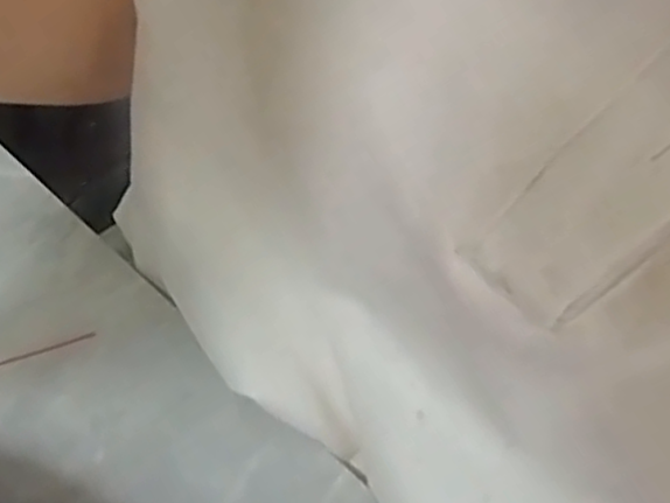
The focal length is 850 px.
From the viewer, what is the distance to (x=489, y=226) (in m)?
0.19

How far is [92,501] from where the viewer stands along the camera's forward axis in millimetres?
243

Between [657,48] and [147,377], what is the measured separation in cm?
17.5

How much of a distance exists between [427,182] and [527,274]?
28mm

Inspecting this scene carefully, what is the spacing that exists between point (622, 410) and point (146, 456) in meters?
0.13

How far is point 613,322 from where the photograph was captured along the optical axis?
190 mm

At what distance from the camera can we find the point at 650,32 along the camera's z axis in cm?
16.4

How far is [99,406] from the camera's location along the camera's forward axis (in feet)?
0.86

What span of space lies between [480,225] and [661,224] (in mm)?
33

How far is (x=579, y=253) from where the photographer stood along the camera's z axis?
17.7cm

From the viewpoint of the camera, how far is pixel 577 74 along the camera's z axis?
17.1 centimetres

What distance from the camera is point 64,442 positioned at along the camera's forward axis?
25.0 cm

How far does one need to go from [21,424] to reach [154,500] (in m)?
0.05

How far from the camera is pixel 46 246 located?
0.953 feet

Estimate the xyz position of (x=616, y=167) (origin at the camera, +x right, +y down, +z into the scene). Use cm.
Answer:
(5.0, -1.5, 17.2)

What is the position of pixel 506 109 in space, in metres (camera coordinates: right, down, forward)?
(0.032, -0.028, 0.178)

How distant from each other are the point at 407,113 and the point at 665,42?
0.05 m

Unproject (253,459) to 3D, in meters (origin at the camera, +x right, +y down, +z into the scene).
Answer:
(-0.026, 0.066, 0.269)
